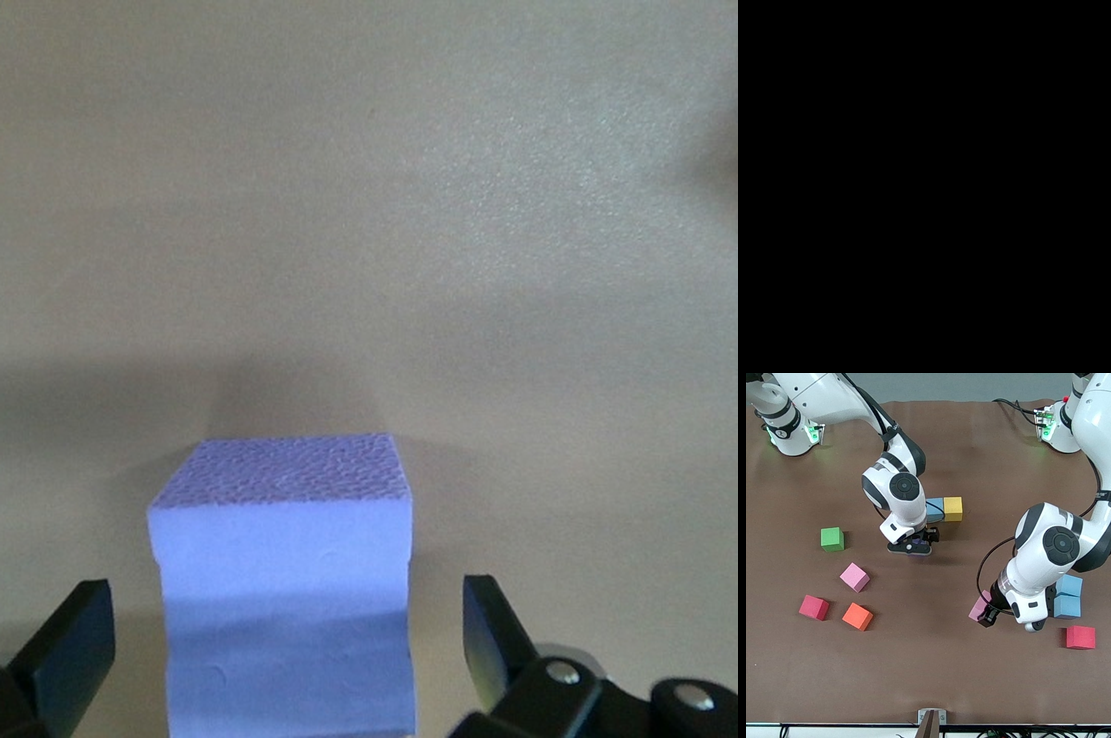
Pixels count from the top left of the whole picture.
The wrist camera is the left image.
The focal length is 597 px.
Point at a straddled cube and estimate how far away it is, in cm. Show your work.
Position in the image: (283, 585)
Opposite edges: (162, 590), (407, 585)
Apparent size = √((407 - 162)² + (590 - 585)²) = 245 px
Real size ≈ 5.5 cm
Depth = focal length · real size / apparent size = 597 · 5.5 / 245 = 13.4 cm
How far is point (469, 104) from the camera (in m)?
0.177
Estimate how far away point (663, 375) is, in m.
0.187
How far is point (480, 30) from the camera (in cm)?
17.4
